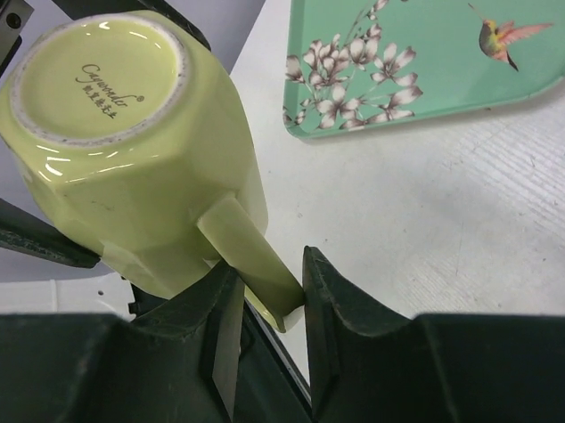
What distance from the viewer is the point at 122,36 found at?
99 millimetres

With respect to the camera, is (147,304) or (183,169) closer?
(183,169)

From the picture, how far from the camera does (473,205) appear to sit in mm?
306

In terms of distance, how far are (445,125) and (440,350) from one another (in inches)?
13.52

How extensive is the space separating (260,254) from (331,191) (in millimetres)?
309

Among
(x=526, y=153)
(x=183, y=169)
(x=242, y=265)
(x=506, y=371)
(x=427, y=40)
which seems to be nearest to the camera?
(x=506, y=371)

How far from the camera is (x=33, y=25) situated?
445 mm

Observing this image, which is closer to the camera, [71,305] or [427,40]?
[427,40]

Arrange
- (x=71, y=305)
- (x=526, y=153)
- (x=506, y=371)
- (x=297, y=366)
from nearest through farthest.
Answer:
(x=506, y=371) < (x=526, y=153) < (x=71, y=305) < (x=297, y=366)

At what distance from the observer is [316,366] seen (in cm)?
8.8

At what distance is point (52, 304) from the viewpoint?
1.218 feet

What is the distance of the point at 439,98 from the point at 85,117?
1.071 ft

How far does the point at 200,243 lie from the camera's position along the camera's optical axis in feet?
0.374

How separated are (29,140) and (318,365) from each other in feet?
0.296

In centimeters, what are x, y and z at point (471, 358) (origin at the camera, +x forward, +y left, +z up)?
(3.1, -1.7, -1.3)

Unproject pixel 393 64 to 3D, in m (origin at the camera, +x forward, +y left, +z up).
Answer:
(0.370, -0.118, 0.156)

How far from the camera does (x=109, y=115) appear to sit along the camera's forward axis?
90 millimetres

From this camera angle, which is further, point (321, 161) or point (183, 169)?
point (321, 161)

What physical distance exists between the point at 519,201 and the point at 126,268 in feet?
0.971

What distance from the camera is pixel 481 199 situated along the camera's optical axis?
30.2 cm

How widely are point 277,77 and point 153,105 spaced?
17.47 inches

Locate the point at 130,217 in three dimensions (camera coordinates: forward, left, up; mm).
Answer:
(96, 42, -2)

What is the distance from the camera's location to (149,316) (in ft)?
0.238
